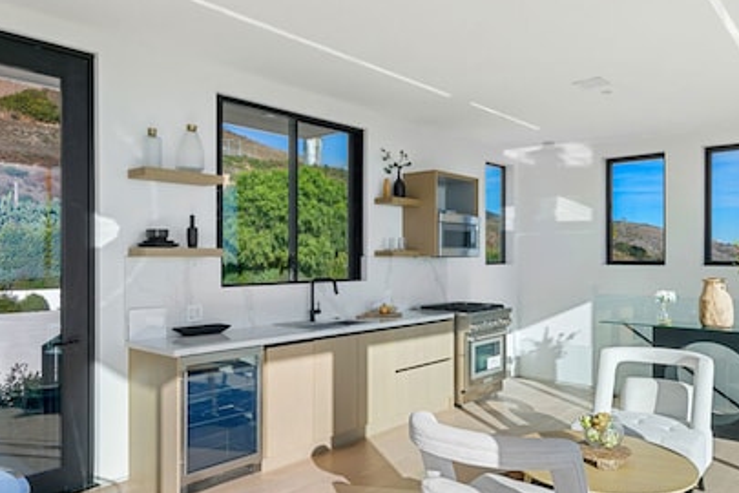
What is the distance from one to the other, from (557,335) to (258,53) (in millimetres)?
4616

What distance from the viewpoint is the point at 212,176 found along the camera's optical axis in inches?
157

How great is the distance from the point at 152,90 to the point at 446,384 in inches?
133

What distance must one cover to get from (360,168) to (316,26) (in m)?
2.04

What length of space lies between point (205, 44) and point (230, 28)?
0.36m

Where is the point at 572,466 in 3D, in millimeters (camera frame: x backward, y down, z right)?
(-1827, 674, 623)

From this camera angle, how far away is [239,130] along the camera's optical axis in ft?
14.7

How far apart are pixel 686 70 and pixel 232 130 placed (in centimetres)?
320

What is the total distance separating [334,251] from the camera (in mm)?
5189

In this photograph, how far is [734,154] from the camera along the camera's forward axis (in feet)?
18.5

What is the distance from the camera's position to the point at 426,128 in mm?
6030

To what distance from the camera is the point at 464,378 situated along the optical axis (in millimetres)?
5533

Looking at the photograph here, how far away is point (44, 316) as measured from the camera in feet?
11.5

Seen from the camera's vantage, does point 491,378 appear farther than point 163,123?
Yes

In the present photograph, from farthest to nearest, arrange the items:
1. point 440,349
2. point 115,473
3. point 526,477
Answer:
1. point 440,349
2. point 115,473
3. point 526,477

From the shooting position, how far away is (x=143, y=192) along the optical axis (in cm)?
386

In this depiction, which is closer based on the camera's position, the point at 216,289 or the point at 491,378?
the point at 216,289

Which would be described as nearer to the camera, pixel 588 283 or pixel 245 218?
pixel 245 218

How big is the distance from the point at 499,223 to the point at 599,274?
4.19 feet

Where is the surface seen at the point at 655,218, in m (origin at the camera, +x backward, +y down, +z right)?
(-6.14, -0.29, 2.97)

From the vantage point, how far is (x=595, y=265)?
651 cm

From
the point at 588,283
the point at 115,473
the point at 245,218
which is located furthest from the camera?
the point at 588,283

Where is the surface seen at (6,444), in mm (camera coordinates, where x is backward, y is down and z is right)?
(-3371, 1077, -1970)
